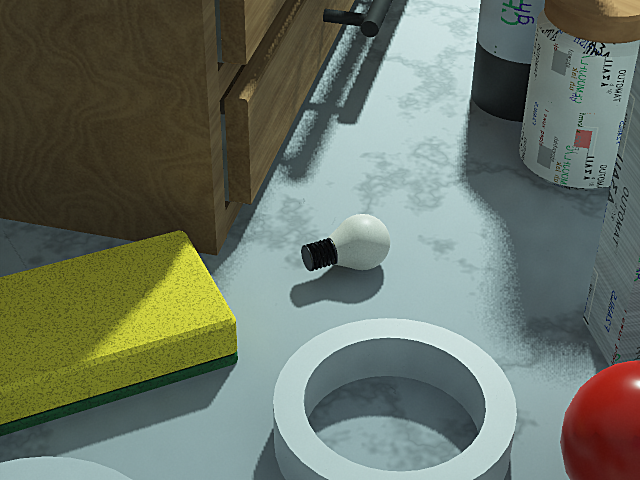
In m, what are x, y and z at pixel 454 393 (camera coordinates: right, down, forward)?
(0.060, 0.068, 0.512)

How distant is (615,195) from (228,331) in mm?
181

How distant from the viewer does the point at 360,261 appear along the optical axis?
1.862 feet

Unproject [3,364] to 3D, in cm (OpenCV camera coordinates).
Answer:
(-13.5, 5.3, 48.9)

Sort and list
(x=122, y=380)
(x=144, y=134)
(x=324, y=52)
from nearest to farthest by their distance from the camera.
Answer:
(x=122, y=380)
(x=144, y=134)
(x=324, y=52)

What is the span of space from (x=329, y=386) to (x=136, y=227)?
146mm

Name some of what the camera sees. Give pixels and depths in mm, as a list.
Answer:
- bulb (350,245): 565 mm

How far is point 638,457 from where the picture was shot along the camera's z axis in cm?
42.2

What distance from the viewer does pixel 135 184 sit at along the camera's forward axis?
57.5 centimetres

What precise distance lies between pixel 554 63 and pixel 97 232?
10.00 inches

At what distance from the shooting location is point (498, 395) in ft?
1.583

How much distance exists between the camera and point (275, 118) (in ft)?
2.020

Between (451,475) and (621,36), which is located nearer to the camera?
(451,475)

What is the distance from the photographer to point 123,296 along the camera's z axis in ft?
1.717

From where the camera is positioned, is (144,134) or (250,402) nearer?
(250,402)

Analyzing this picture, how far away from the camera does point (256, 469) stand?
48.1 centimetres

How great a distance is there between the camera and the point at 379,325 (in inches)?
20.29

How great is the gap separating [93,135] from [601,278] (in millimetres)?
252
